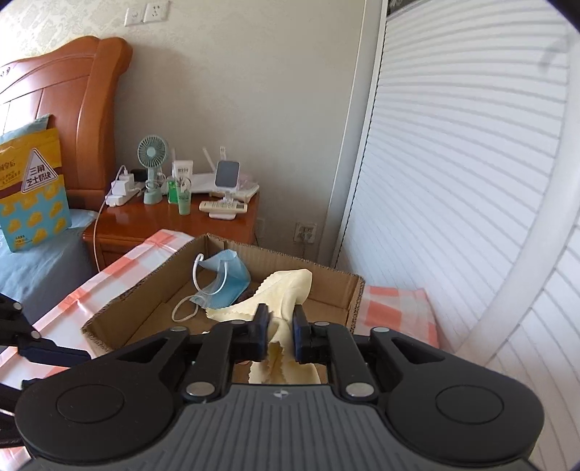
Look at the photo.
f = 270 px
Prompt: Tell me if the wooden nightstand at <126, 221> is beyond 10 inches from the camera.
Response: Yes.

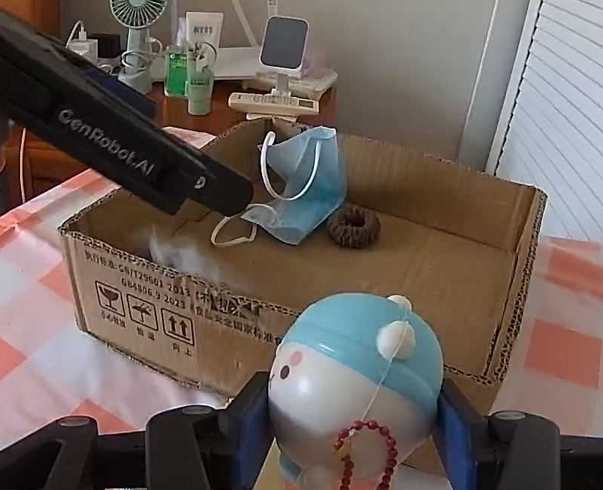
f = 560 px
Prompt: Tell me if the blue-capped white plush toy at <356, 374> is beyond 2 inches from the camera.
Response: Yes.

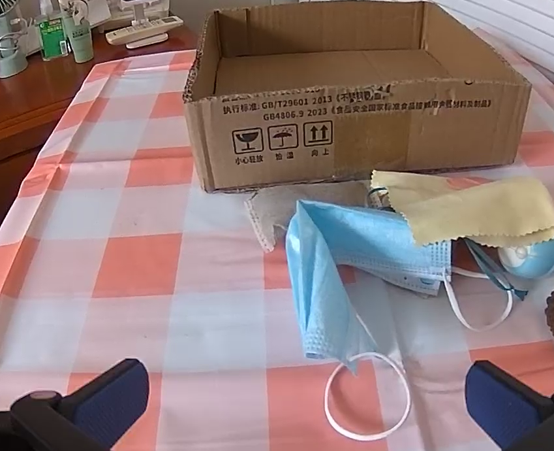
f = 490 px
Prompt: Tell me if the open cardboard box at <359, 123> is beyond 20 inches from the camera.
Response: No.

